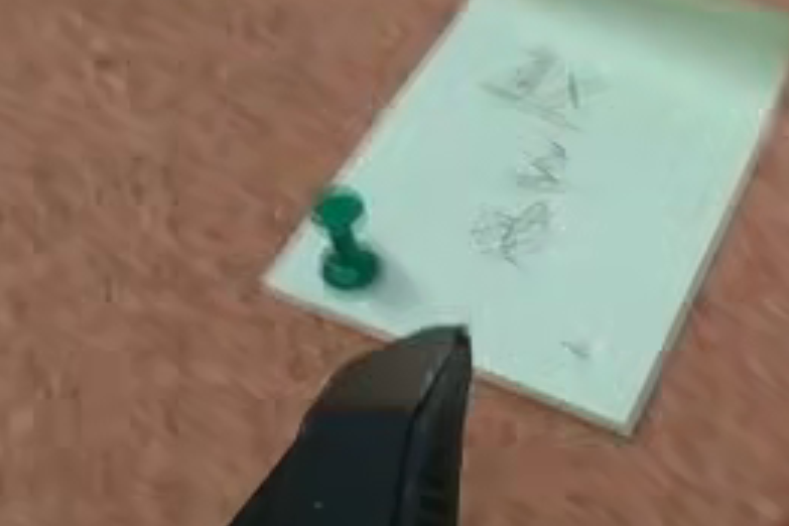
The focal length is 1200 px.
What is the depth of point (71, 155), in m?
0.163
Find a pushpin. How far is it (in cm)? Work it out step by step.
Pixel: (355, 267)
Opposite edges: (337, 190), (354, 288)
Apparent span = √((354 - 337)² + (288 - 190)²) = 99 px
Actual span ≈ 1.3 cm
Distance from the camera = focal length · actual span / apparent span = 1200 · 1.3 / 99 = 15.8 cm
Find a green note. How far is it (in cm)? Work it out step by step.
Pixel: (548, 179)
Opposite edges: (400, 96), (718, 237)
Apparent span = √((718 - 400)² + (237 - 96)²) = 348 px
Actual span ≈ 5.0 cm
Distance from the camera = focal length · actual span / apparent span = 1200 · 5.0 / 348 = 17.2 cm
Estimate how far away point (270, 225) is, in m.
0.159
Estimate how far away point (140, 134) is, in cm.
16.7
